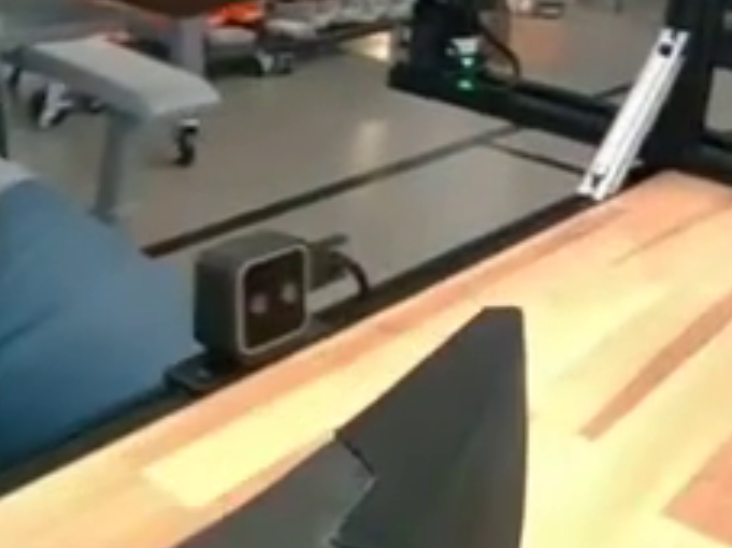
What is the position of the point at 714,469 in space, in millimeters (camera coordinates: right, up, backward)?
(148, -83, -435)

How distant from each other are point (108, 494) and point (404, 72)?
0.630 metres

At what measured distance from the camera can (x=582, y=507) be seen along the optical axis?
411 millimetres

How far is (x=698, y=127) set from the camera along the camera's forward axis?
0.800 meters

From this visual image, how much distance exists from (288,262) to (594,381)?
0.156 metres

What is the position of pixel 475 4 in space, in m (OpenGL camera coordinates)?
(0.098, 0.237, -0.904)

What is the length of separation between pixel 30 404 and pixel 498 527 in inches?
35.23

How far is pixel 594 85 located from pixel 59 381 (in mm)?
514

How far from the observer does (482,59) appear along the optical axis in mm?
930

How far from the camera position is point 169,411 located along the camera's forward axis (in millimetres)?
467

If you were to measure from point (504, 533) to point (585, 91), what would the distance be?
0.820m

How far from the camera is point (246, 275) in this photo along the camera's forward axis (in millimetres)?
471

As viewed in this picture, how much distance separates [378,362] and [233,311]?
0.247 ft

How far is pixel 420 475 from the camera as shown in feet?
0.233

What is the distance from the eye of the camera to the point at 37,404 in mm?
934

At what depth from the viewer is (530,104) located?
2.920 feet

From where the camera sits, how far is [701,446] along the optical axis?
451 mm

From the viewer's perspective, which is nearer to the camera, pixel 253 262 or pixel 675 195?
pixel 253 262

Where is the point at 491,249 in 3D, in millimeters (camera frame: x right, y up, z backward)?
(80, 15, -645)
